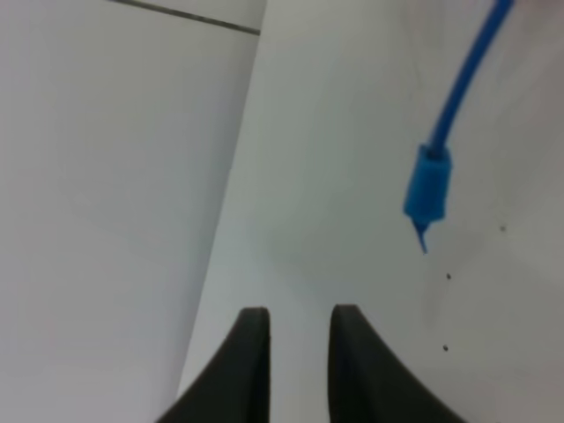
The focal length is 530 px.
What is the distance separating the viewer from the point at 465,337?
0.20 m

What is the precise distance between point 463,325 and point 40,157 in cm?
25.4

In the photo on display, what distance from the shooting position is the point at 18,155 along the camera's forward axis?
0.32 metres

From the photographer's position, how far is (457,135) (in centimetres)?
20.3

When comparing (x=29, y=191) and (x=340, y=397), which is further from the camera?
(x=29, y=191)

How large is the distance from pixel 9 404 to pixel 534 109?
399 mm

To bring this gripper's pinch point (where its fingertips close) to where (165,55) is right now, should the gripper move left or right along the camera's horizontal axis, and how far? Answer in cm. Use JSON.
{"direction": "left", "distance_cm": 7.5}

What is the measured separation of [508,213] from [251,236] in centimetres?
18.8

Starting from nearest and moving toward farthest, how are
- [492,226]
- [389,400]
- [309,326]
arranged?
[389,400] < [492,226] < [309,326]

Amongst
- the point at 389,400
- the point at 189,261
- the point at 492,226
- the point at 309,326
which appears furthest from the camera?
the point at 189,261

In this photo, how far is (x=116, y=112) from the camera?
1.055 feet

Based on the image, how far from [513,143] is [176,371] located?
0.34 meters

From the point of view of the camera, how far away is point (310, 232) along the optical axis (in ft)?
0.95

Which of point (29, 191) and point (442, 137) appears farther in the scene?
point (29, 191)

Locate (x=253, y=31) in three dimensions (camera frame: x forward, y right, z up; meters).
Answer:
(0.327, -0.020, 0.112)

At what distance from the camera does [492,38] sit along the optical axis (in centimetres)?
18.9

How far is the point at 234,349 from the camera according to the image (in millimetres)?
99

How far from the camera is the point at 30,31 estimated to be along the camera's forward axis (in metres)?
0.29

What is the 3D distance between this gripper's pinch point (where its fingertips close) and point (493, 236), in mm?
99

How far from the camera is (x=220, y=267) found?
0.38 metres

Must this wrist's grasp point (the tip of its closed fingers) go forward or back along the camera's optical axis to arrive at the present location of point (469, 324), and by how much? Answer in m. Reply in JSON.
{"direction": "forward", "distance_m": 0.072}

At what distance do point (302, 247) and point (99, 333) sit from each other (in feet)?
0.61

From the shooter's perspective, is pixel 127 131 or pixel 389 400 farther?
pixel 127 131

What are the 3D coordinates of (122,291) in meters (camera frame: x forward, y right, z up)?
(0.381, -0.117, -0.054)

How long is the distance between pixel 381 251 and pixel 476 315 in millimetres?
53

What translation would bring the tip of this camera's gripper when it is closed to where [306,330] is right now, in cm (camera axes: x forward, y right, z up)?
(16.3, 0.7, -3.2)

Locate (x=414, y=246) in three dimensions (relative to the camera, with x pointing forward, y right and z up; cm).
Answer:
(21.9, 5.2, -1.3)
